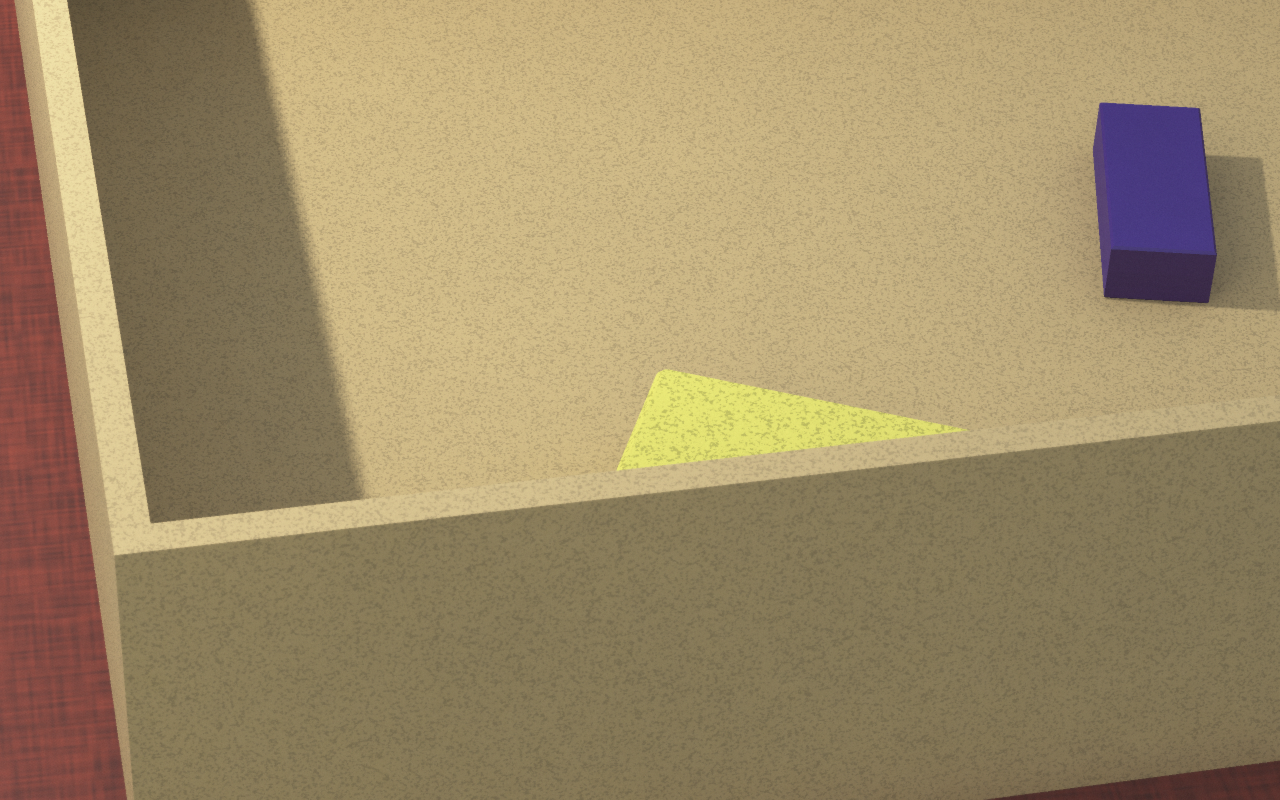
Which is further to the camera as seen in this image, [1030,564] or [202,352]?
[202,352]

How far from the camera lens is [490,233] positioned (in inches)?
43.55

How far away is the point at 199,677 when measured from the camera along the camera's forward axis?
0.85 metres

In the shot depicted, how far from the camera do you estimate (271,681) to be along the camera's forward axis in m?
0.86

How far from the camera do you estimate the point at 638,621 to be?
87.3cm

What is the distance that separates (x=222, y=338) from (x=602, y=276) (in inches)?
4.52

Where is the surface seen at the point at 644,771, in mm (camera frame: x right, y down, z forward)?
(1, 92, 907)

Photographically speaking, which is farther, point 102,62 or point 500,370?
point 102,62

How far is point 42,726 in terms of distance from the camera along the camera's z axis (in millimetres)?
949

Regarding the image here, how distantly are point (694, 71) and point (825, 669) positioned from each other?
32.6 cm

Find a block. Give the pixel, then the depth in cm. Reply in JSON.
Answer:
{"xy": [1153, 203], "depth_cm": 109.7}

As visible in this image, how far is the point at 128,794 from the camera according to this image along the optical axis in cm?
91.5

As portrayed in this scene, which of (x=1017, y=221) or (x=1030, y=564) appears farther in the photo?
(x=1017, y=221)

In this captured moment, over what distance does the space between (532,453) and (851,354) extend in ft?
0.34

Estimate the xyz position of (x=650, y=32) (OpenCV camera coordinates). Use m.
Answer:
(0.003, -0.119, 1.189)

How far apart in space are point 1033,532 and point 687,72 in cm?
33.2

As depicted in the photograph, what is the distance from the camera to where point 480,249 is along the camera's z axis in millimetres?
1100

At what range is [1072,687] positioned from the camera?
0.92m
